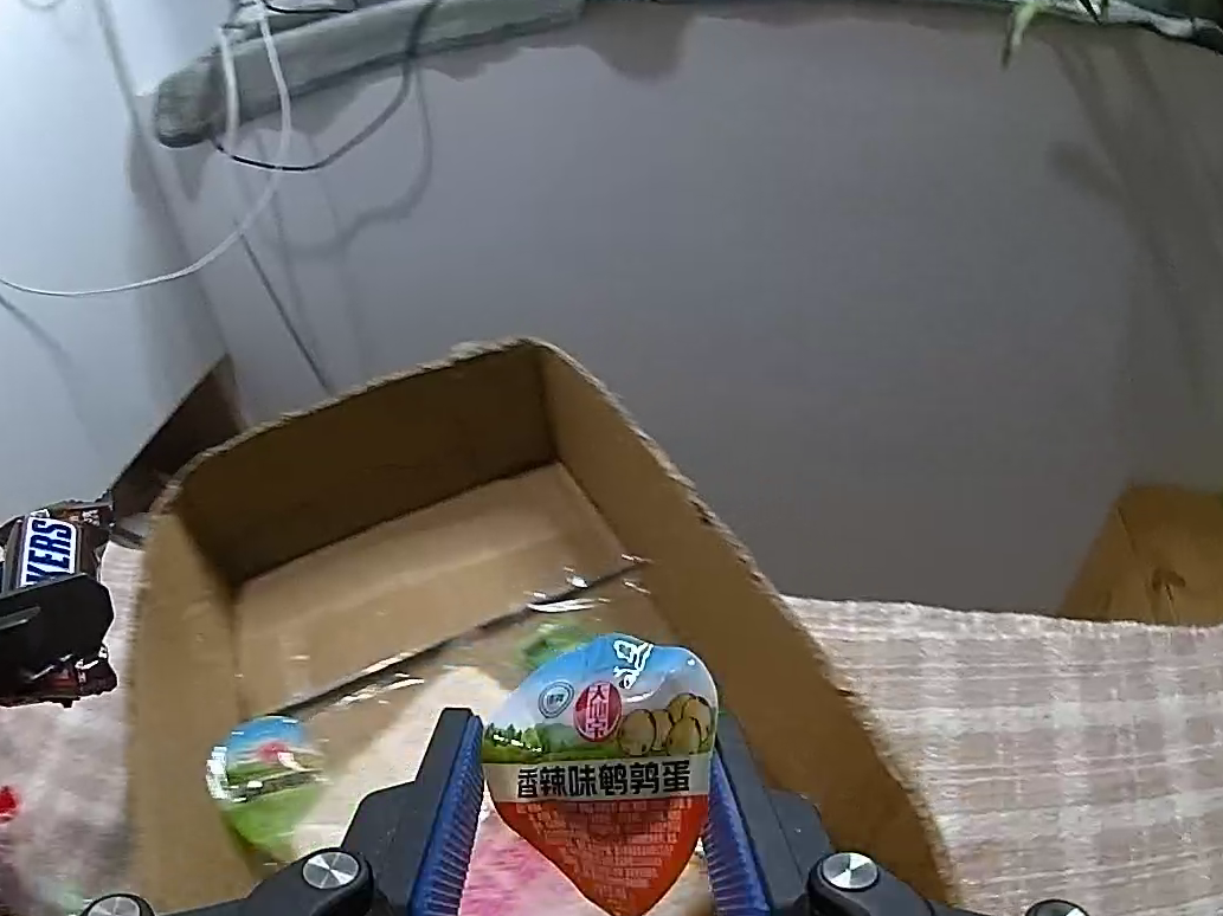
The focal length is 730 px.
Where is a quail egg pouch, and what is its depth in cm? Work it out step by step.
Position in the image: (598, 753)
Edge pixels: (537, 849), (706, 667)
Apparent span = √((706 - 537)² + (849 - 667)²) = 248 px
Real span ≈ 4.1 cm
Distance from the camera = focal length · real span / apparent span = 730 · 4.1 / 248 = 12.1 cm
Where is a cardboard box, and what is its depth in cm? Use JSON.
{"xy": [361, 529], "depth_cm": 30.0}
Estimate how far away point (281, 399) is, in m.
0.770
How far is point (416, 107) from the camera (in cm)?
49.8
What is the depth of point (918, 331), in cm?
53.9
